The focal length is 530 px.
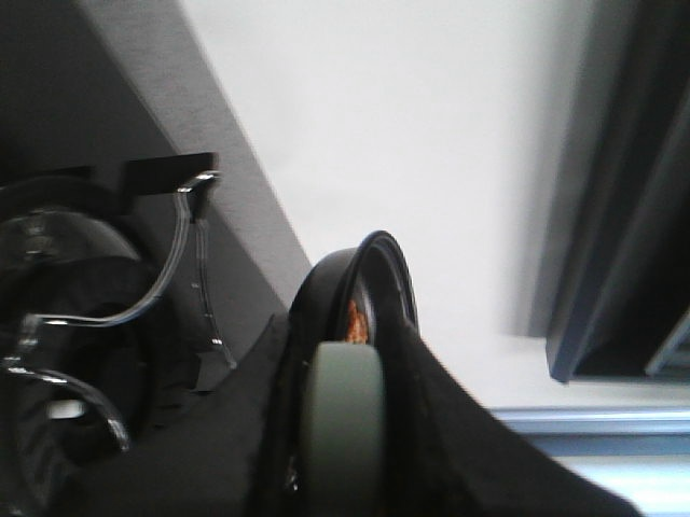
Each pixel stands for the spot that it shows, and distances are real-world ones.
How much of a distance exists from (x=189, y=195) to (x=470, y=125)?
280mm

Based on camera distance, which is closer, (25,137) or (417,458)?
(417,458)

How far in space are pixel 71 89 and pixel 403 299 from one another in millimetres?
193

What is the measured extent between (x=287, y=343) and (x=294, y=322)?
0.011 m

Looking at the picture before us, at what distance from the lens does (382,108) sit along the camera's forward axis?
445mm

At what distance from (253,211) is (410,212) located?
17.5cm

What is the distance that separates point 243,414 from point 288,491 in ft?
0.054

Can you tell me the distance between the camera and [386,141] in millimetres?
478

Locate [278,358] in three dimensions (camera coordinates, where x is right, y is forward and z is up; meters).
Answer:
(-0.013, 0.101, -0.024)

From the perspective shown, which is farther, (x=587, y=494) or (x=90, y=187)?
(x=90, y=187)

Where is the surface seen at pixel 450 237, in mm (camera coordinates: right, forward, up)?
(120, 607, -3)

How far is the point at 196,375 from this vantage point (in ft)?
1.077

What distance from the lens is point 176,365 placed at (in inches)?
11.20

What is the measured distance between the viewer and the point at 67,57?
26.3 cm

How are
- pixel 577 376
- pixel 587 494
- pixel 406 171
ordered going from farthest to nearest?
pixel 577 376 > pixel 406 171 > pixel 587 494

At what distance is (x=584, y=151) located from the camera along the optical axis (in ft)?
1.543

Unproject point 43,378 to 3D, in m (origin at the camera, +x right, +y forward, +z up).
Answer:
(-0.108, 0.191, -0.052)

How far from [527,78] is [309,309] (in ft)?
1.072

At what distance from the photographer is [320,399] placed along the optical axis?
0.092 m

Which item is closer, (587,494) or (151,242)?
(587,494)

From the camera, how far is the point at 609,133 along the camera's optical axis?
0.424 meters

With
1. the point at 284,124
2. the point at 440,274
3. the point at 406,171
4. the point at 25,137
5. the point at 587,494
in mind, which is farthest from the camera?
the point at 440,274

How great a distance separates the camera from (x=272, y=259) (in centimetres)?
52.9
